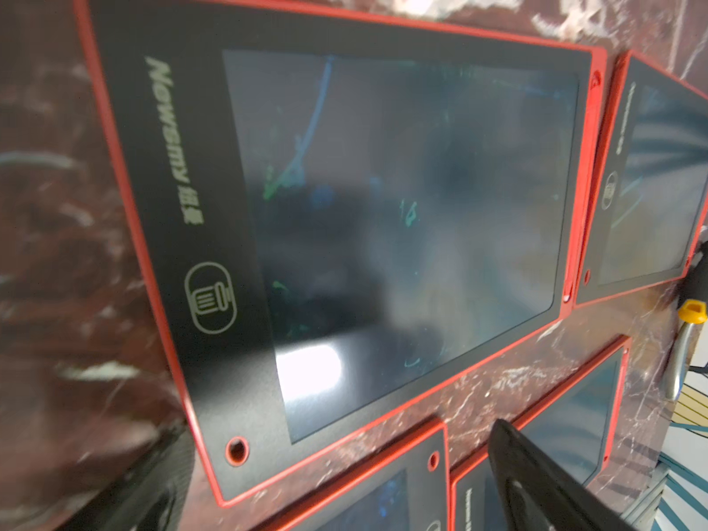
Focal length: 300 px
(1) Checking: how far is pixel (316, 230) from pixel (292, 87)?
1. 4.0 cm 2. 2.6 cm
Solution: 1. 4.0 cm
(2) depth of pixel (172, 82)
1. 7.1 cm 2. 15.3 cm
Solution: 1. 7.1 cm
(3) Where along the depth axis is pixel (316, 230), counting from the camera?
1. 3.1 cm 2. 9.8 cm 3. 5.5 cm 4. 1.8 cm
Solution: 2. 9.8 cm
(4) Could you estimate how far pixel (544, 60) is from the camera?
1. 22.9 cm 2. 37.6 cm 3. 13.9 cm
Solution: 3. 13.9 cm
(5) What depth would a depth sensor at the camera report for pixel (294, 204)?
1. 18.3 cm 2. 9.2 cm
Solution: 2. 9.2 cm
